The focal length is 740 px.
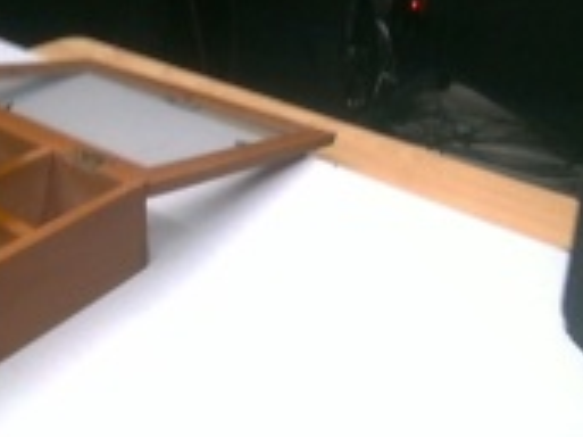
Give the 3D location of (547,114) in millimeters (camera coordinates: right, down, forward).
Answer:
(662, -279, 2039)

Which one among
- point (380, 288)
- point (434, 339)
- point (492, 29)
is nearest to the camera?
point (434, 339)

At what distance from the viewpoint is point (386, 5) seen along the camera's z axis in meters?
2.178

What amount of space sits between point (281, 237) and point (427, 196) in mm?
127

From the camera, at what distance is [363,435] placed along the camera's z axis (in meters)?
0.310

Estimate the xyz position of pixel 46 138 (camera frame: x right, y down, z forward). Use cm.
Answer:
(-14.0, -4.5, 40.5)

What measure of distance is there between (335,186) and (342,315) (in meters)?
0.130

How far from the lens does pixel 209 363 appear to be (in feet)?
1.104

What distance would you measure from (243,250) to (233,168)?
5.2cm

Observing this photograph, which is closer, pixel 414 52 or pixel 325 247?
pixel 325 247

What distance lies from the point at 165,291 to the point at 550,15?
5.892 feet

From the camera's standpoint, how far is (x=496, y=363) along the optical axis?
0.353m

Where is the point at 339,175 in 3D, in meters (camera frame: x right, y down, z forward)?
(0.030, -0.029, 0.497)

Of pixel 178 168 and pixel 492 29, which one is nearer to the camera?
pixel 178 168

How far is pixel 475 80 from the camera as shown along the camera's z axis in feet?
7.444

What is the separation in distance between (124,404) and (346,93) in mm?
1857

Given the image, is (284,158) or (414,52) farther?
(414,52)

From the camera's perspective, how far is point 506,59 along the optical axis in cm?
212.1

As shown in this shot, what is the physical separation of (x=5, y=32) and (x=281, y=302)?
1.246 metres

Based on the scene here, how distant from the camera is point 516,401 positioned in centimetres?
33.5

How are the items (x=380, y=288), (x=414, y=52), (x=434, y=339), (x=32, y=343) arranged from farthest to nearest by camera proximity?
(x=414, y=52), (x=380, y=288), (x=434, y=339), (x=32, y=343)

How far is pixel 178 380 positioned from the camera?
32.5cm

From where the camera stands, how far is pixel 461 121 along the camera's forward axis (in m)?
2.342
